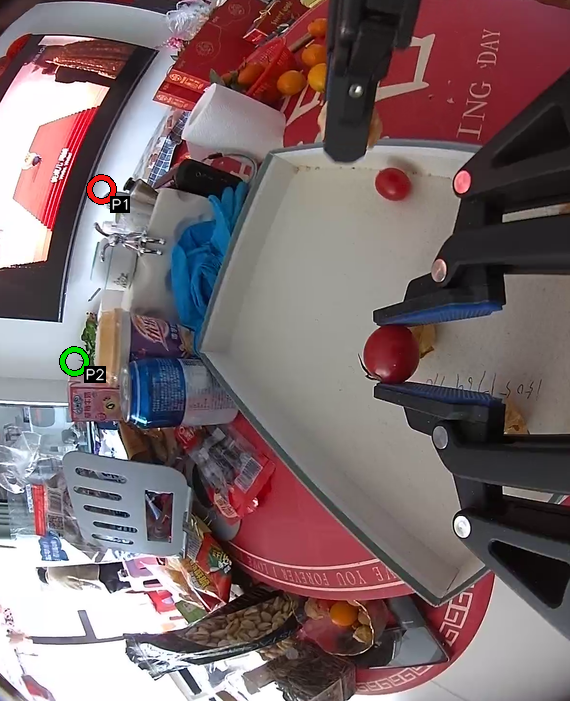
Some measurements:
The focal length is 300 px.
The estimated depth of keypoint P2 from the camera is 168.5cm.
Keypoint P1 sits 139.6cm from the camera.
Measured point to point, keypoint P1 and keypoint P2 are 115.1cm apart.
